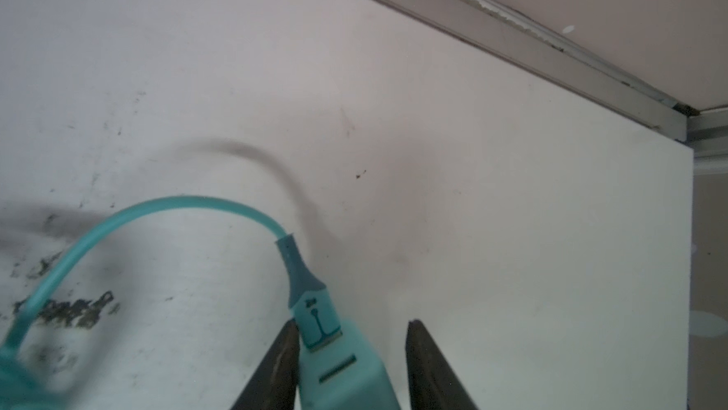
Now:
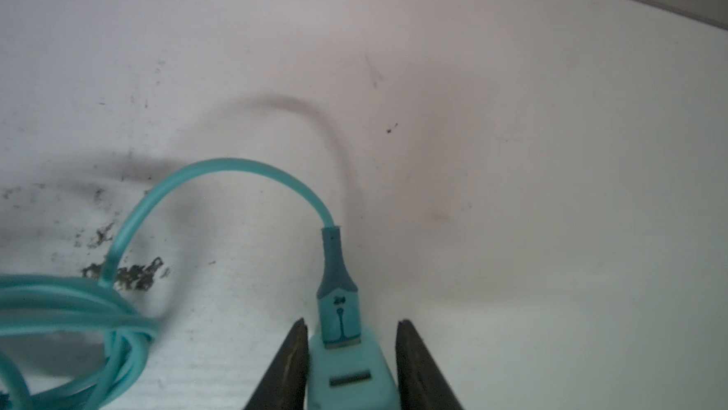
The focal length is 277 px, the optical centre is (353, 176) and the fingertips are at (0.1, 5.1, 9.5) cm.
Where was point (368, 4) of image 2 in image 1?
[344, 65]
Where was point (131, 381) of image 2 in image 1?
out of view
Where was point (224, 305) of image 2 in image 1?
[177, 345]
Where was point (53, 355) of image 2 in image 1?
out of view
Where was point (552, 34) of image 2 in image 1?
[497, 107]
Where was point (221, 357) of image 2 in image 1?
[166, 406]
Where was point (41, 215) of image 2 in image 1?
out of view
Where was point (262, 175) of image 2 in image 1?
[229, 212]
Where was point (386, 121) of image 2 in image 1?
[355, 168]
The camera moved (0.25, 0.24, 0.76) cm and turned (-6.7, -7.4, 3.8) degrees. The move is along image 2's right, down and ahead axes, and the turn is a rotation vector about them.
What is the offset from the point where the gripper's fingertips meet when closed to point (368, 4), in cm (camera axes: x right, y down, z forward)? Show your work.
In image 1: (344, 65)
Lens distortion: small, but non-square pixels can throw off triangulation
Depth by eye ≈ 11.2 cm
Right of the camera ≈ 0.6 cm
Down from the camera ≈ -6.5 cm
Offset = (right, down, depth) − fingertips = (0.6, -6.5, 11.2) − (0.1, 5.1, 9.5) = (0.5, -11.6, 1.7) cm
Is that point where the fingertips would close? no
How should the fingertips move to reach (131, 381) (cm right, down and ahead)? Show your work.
In image 1: out of view, so can't triangulate
Depth by eye ≈ 9.2 cm
Right of the camera ≈ -7.4 cm
Down from the camera ≈ 6.3 cm
Offset = (right, down, depth) − fingertips = (-7.4, 6.3, 9.2) − (0.1, 5.1, 9.5) = (-7.5, 1.2, -0.3) cm
Is that point where the fingertips would close? no
